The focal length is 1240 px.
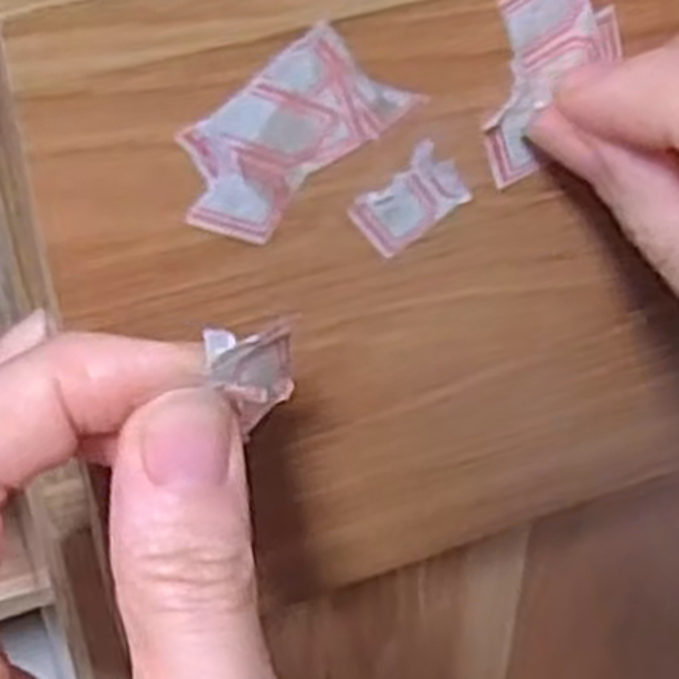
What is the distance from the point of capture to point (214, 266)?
194mm

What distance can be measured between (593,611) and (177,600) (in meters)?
0.267

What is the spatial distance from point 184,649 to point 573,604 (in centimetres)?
25.6

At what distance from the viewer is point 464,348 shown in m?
0.235

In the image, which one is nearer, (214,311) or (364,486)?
(214,311)

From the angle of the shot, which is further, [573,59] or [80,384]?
[573,59]

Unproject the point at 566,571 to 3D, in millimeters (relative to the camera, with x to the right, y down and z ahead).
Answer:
(70, 72, 388)

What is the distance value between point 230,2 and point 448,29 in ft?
0.116

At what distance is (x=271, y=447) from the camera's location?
227 millimetres

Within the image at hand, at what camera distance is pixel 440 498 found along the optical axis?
10.46 inches

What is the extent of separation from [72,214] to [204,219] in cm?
2.1

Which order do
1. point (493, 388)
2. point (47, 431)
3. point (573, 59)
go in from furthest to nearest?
point (493, 388)
point (573, 59)
point (47, 431)

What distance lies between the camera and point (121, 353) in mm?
170

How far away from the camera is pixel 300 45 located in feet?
0.573

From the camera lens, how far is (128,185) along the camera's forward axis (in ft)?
0.585

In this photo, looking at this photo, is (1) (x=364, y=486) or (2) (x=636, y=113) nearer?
(2) (x=636, y=113)

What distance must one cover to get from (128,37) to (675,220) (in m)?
0.087

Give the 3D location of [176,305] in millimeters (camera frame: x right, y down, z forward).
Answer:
(-26, -5, 196)

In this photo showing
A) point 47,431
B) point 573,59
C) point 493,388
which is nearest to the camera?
point 47,431

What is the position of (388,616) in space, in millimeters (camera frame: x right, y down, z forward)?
(14, 80, 360)

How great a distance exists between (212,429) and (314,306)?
0.138 ft

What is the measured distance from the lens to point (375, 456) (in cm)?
24.5

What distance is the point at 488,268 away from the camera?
223 mm
